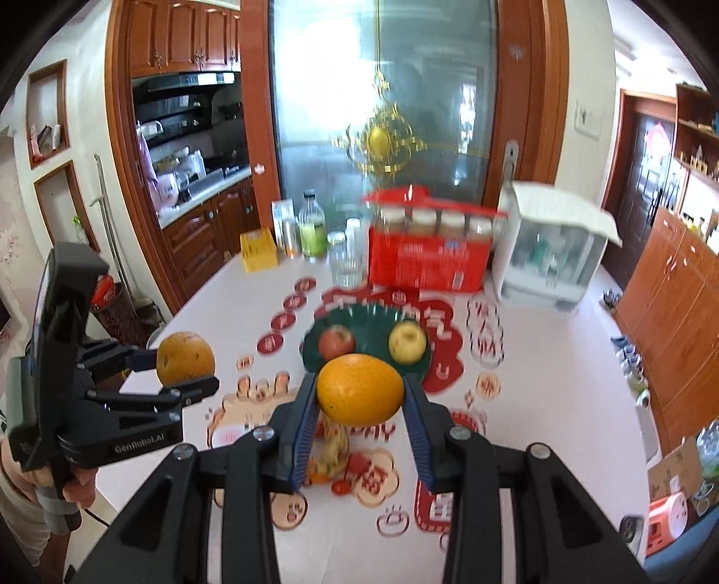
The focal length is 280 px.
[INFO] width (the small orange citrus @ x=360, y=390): 35 millimeters
